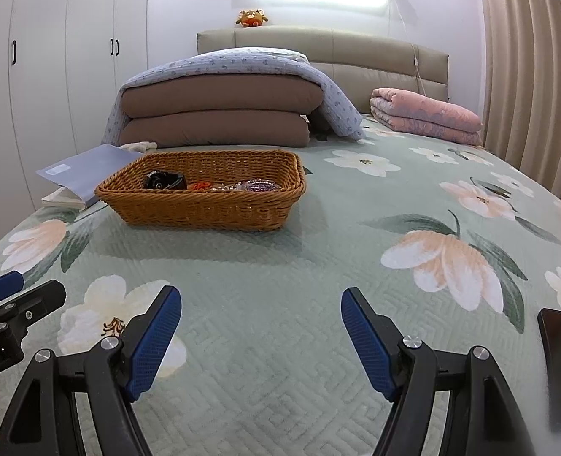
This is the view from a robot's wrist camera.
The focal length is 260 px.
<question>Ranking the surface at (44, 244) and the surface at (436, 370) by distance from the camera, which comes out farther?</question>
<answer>surface at (44, 244)</answer>
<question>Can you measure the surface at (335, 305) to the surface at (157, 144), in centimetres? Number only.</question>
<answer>70.9</answer>
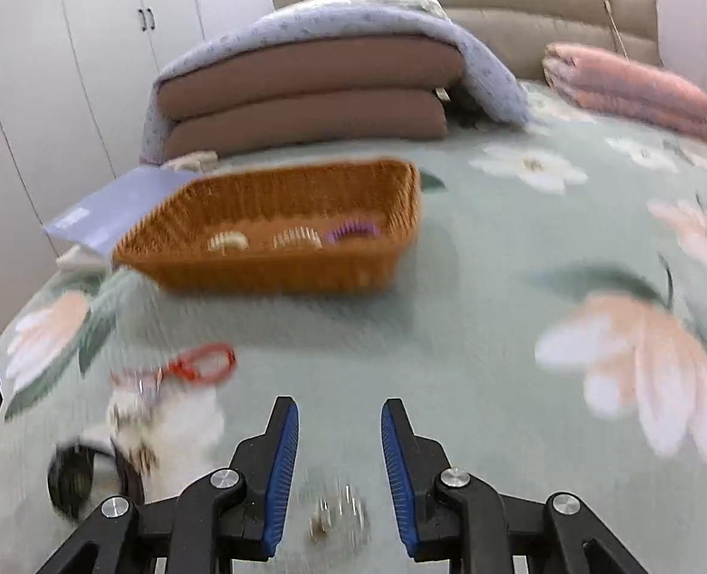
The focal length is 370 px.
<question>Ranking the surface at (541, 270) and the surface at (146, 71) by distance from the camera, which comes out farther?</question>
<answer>surface at (146, 71)</answer>
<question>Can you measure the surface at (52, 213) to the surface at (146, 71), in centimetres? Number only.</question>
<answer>81.4</answer>
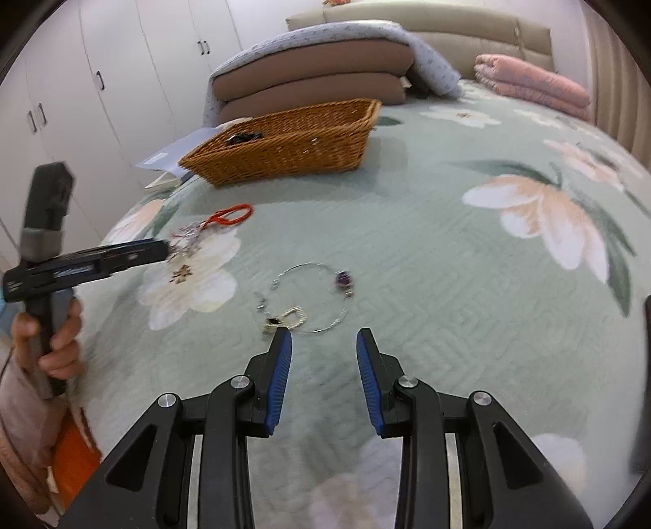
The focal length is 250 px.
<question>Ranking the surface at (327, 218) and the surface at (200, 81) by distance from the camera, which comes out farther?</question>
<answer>surface at (200, 81)</answer>
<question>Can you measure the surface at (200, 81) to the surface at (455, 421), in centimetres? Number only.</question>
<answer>191.1</answer>
